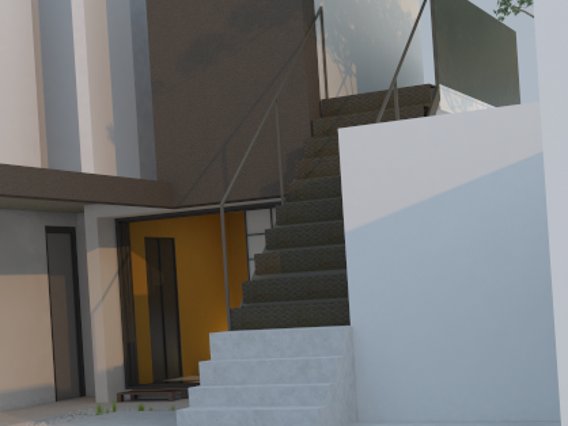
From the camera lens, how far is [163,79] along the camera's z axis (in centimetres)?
1242

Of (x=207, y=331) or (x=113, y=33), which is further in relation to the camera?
(x=207, y=331)

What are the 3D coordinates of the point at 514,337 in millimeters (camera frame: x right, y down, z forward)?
(1635, 890, 8654)

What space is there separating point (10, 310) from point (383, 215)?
17.6 ft

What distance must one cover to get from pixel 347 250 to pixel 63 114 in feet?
20.2

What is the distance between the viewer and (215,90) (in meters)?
12.2

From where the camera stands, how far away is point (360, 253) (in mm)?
9165

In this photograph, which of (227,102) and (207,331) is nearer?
(227,102)

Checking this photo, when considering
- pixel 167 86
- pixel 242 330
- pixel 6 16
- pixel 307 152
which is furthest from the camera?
pixel 6 16

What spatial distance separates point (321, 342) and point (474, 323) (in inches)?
45.5

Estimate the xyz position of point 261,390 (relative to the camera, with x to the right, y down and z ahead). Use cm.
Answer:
(-17, 132, 886)

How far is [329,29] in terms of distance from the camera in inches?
488

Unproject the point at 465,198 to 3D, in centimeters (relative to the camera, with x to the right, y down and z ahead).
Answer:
(131, -10, 884)

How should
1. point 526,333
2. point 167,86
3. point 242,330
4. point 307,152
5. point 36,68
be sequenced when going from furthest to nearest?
point 36,68, point 167,86, point 307,152, point 242,330, point 526,333

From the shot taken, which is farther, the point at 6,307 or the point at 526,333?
the point at 6,307

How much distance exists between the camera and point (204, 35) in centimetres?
1224

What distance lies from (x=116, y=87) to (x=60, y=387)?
11.5 feet

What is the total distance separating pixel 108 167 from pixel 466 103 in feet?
13.0

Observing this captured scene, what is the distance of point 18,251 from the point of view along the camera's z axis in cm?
1308

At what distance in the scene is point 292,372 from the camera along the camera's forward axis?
29.4 feet

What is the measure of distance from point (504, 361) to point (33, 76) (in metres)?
7.16

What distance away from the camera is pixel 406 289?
900 cm

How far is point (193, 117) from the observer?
12263 millimetres
